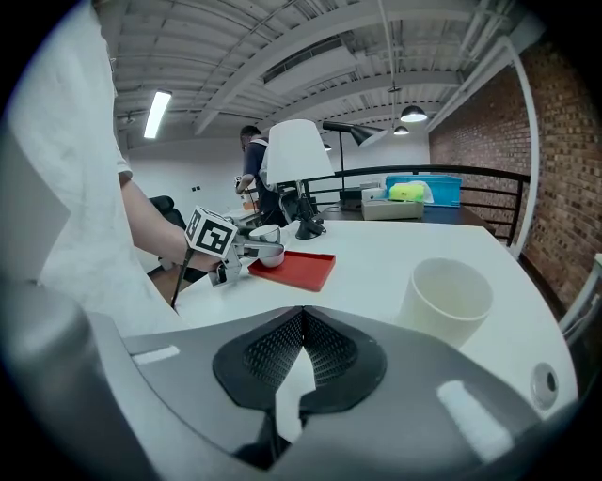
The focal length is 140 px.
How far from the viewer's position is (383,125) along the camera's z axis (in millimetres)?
3817

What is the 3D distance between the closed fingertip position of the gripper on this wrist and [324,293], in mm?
155

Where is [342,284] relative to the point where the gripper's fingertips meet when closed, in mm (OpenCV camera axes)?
(83, 40, 153)

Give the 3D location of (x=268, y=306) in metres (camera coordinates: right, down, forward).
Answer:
(-0.063, 0.128, 0.237)

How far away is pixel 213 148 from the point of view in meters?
3.203

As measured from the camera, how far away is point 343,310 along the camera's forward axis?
204 millimetres

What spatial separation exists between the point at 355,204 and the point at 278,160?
1.943 ft

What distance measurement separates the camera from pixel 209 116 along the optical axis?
2093 mm

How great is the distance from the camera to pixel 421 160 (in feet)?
12.338

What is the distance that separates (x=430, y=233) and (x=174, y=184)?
14.062 feet

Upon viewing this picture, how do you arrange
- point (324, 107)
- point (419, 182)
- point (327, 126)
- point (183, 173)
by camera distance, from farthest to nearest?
point (324, 107) → point (183, 173) → point (327, 126) → point (419, 182)

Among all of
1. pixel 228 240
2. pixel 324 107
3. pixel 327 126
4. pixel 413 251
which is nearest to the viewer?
pixel 228 240

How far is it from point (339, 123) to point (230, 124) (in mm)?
4384

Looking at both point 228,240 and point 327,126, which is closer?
point 228,240

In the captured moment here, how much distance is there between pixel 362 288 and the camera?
23.7 centimetres

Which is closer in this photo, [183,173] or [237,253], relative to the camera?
[237,253]

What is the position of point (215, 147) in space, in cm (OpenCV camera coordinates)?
(-246.7, -251.3, 325.3)

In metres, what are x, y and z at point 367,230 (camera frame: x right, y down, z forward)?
(0.217, -0.018, 0.460)

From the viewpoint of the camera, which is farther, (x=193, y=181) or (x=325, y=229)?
(x=193, y=181)

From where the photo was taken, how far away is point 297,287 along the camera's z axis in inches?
10.72

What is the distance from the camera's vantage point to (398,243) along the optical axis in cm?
34.5

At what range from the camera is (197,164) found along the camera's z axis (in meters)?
2.947

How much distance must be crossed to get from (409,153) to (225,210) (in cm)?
629.6

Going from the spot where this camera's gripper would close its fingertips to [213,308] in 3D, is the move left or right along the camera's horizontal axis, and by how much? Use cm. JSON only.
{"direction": "left", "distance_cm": 17.5}

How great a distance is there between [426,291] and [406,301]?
5.0 centimetres

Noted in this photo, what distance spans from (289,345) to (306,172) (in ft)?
1.165

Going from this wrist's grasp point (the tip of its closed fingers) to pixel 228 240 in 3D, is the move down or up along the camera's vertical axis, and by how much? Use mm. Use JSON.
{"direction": "up", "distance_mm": 46}
